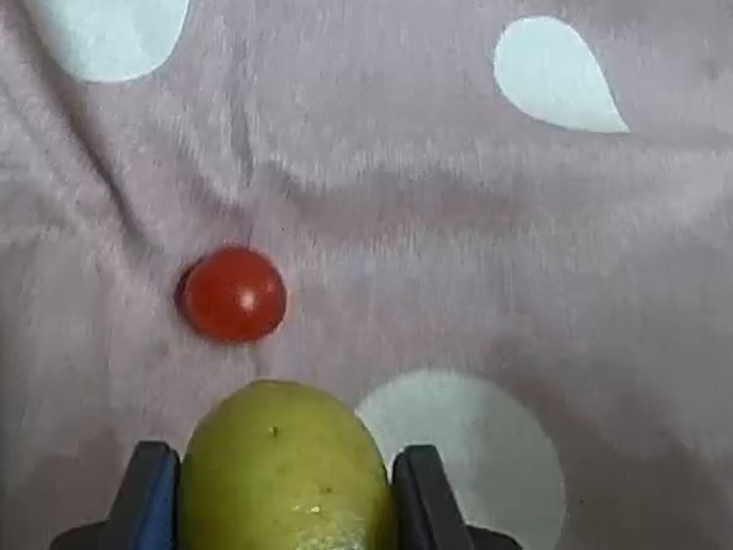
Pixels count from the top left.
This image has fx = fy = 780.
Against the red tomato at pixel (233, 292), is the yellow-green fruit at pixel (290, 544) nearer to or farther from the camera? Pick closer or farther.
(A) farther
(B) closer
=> B
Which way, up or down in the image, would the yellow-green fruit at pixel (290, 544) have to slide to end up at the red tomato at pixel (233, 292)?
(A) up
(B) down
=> A
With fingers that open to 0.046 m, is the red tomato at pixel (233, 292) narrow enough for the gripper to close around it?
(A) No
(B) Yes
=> B
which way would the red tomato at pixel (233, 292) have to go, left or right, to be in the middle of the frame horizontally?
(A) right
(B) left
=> A
